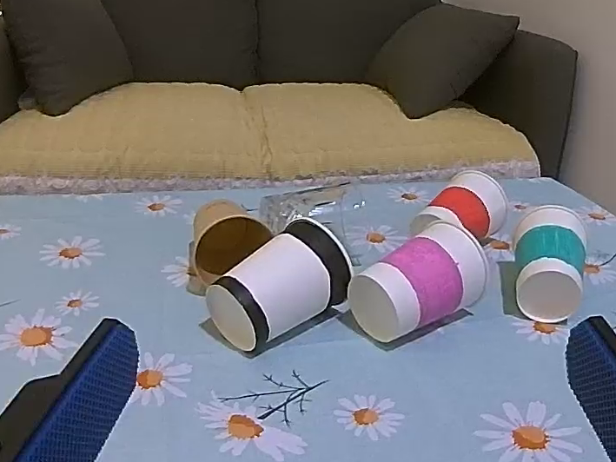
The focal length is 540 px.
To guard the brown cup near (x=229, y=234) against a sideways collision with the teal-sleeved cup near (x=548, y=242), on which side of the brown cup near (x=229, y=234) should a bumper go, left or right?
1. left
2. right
2

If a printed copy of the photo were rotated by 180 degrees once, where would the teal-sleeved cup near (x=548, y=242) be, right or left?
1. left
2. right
1

